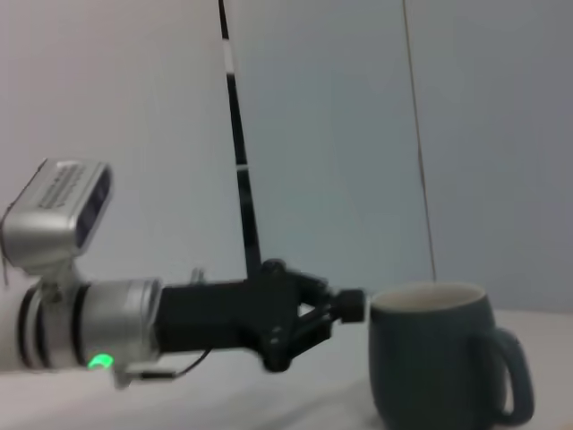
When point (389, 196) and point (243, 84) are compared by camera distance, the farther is point (243, 84).
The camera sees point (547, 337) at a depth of five hundred thirty-five millimetres.
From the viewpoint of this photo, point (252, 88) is nine hundred eighty-eight millimetres away.
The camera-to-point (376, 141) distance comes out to seven hundred eighty-one millimetres.
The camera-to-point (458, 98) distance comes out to six hundred seventy-four millimetres.
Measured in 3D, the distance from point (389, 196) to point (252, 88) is three hundred sixty-two millimetres.
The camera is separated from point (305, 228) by nine hundred twenty-six millimetres.
